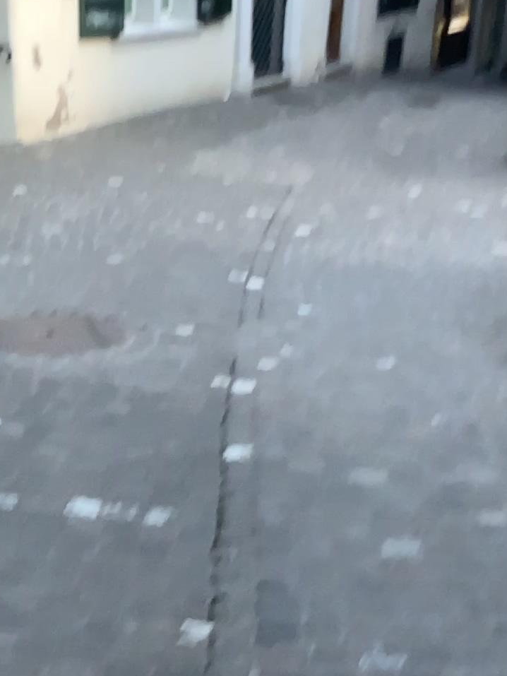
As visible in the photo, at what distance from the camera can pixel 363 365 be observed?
186 inches

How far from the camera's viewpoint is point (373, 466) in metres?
3.62

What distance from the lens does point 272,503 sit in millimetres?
3312

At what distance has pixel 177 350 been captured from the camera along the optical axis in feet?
15.9

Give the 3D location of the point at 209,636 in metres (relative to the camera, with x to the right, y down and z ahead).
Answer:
(-0.10, 0.66, 2.53)

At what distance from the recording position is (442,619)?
104 inches

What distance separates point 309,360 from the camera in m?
4.79

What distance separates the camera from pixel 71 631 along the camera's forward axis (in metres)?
2.51

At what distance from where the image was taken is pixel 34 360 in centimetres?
450

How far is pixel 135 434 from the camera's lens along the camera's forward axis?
3819 mm
